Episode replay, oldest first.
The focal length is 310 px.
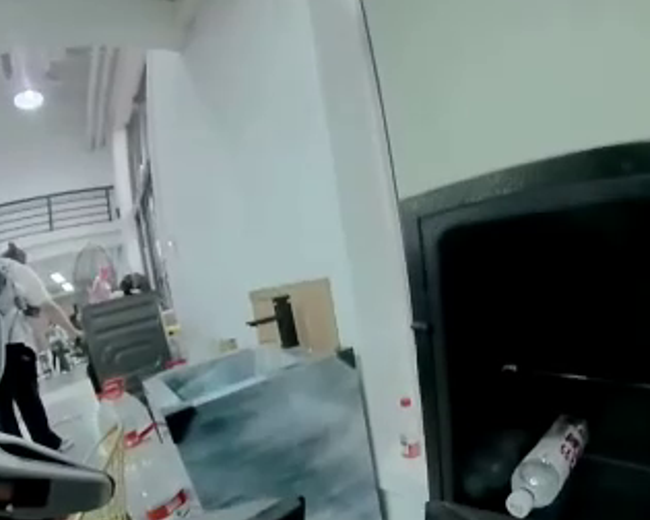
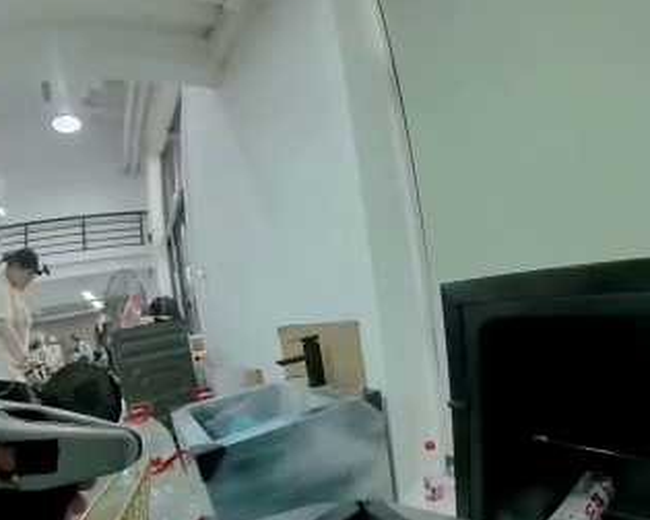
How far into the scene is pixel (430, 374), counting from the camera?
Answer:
approximately 0.887 m
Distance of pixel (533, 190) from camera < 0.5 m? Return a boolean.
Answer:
false
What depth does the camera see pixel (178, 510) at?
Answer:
approximately 0.953 m
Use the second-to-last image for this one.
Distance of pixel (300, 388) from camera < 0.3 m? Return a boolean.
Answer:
false
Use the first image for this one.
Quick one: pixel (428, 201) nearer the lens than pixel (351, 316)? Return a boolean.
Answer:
true
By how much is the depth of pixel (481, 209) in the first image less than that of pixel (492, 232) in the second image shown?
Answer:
0.560 m
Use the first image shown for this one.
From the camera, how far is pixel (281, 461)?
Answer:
approximately 0.696 m
